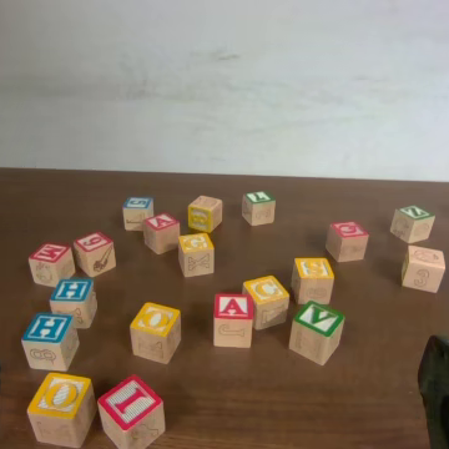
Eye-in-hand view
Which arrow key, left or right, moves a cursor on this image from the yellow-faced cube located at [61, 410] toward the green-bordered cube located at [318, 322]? right
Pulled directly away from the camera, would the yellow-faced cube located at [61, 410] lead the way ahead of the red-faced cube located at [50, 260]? no
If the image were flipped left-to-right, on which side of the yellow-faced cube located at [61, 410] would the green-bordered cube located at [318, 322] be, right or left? left
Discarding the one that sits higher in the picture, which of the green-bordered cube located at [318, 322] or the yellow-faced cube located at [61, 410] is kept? the yellow-faced cube
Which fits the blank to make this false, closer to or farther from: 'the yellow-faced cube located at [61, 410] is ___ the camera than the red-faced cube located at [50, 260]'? farther from
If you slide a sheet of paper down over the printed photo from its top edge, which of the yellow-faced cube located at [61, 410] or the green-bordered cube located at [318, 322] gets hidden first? the green-bordered cube
